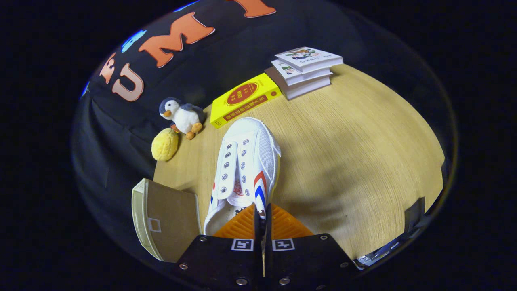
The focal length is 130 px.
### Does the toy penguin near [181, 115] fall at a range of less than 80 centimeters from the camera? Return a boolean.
True

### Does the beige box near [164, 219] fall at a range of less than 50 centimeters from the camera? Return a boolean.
True

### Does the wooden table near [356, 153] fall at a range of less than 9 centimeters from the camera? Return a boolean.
False

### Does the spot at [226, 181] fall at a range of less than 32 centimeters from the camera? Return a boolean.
True

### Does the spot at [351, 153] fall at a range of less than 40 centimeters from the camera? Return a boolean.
True

